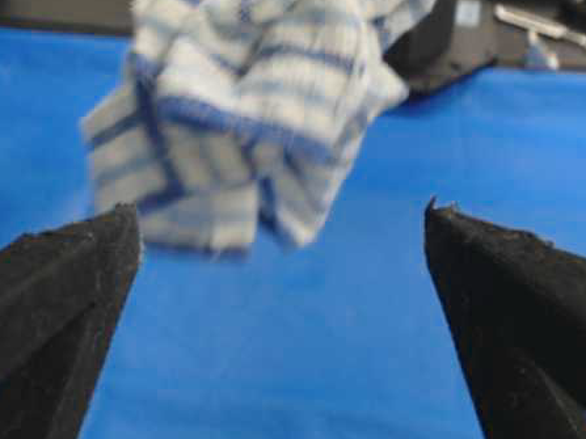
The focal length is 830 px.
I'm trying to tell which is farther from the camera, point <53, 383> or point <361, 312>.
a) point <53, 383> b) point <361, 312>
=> b
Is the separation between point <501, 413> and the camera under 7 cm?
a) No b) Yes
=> a
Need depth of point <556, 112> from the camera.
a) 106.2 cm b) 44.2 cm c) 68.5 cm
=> c
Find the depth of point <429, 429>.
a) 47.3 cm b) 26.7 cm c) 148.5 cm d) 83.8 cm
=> a
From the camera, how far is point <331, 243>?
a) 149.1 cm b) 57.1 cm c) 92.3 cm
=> b
